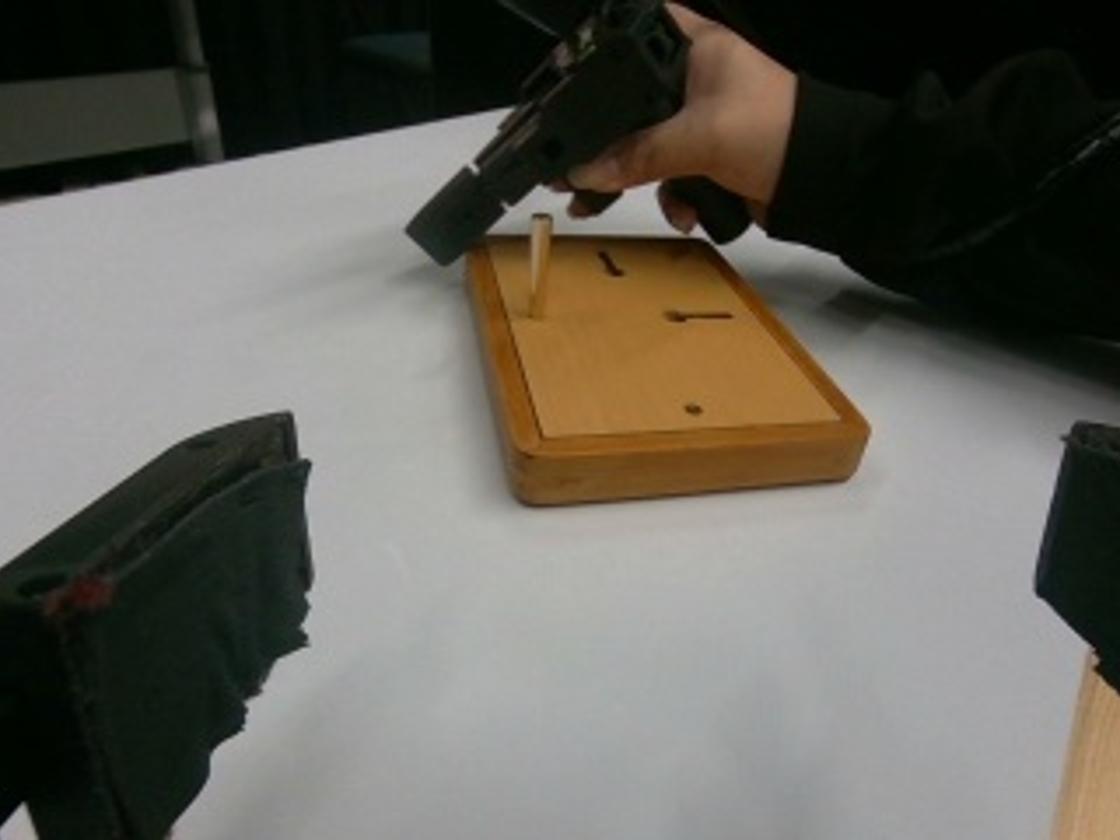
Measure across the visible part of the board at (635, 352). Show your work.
True size ≈ 11.9 cm
Edges: (485, 366), (792, 339)
Apparent size = √((792 - 485)² + (366 - 339)²) = 308 px
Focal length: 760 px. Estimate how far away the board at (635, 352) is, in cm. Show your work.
Depth = focal length × true size / apparent size = 760 × 11.9 / 308 = 29.4 cm
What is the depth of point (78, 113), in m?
1.500
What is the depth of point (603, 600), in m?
0.206
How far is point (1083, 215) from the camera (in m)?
0.298
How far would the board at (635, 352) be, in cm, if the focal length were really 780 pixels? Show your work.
Depth = focal length × true size / apparent size = 780 × 11.9 / 308 = 30.1 cm
